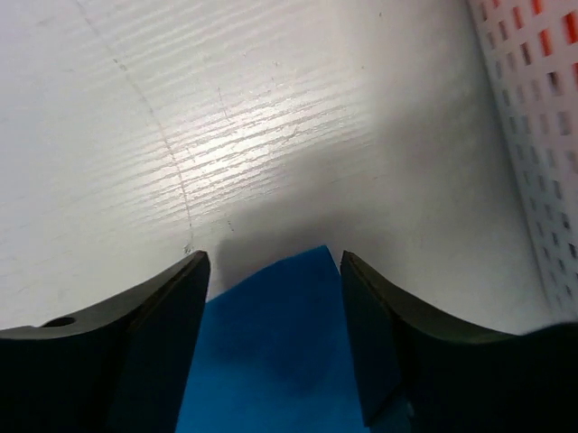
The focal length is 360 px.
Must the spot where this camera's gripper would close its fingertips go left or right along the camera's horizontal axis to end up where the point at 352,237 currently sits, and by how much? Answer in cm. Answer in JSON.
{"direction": "right", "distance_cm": 3.5}

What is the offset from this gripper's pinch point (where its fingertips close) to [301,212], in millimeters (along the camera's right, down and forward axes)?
(12, -21, 10)

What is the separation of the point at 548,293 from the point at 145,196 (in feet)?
0.60

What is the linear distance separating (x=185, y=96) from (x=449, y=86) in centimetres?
11.3

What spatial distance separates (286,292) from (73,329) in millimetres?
106

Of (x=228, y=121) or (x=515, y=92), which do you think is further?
(x=228, y=121)

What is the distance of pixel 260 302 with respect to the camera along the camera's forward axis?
0.547 feet

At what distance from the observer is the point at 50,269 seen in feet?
0.54

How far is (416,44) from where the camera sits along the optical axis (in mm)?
147

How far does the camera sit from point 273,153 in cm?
15.6

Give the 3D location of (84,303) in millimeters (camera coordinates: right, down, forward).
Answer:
(-98, 39, 168)

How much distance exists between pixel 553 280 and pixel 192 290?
0.465 feet

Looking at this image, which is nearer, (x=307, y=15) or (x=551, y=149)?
(x=551, y=149)

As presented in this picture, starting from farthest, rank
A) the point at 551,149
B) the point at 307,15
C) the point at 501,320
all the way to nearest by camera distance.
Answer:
the point at 501,320 > the point at 307,15 > the point at 551,149

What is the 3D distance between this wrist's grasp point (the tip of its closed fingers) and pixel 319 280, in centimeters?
2.7

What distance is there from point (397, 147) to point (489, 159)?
4.1cm

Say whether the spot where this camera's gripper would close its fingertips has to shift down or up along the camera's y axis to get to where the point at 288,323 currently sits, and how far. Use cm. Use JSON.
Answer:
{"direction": "down", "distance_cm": 3.2}

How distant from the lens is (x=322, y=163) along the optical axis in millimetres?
156

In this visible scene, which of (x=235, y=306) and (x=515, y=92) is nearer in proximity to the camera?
(x=515, y=92)

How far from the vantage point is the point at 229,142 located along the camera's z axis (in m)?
0.15

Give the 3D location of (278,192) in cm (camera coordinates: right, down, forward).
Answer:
(-0.5, -1.3, 15.8)

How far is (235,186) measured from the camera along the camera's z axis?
15.8 cm

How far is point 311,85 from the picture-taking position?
0.15m

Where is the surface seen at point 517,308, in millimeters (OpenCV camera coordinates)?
(108, 41, 165)

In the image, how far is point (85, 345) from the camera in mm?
61

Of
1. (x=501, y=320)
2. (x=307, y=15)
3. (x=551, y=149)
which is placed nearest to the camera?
(x=551, y=149)

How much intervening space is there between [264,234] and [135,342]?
8.7 cm
